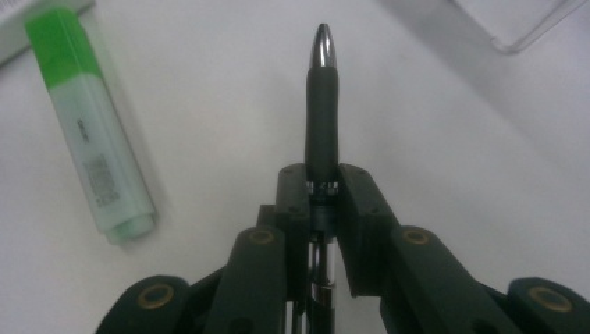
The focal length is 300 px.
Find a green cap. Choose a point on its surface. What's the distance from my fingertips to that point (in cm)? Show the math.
Where the fingertips would meet: at (318, 184), depth ≈ 11.2 cm
Green cap: at (61, 48), depth ≈ 14.9 cm
Ahead = object depth - fingertip depth = 14.9 - 11.2 = 3.7 cm
Right of the fingertips ≈ -12.4 cm
Down from the fingertips ≈ -6.6 cm
Straight-line distance = √(ahead² + right² + down²) = √(3.7² + (-12.4)² + (-6.6)²) = 14.5 cm
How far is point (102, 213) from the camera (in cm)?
13.7
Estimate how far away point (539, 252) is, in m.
0.14
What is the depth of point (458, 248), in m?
0.14
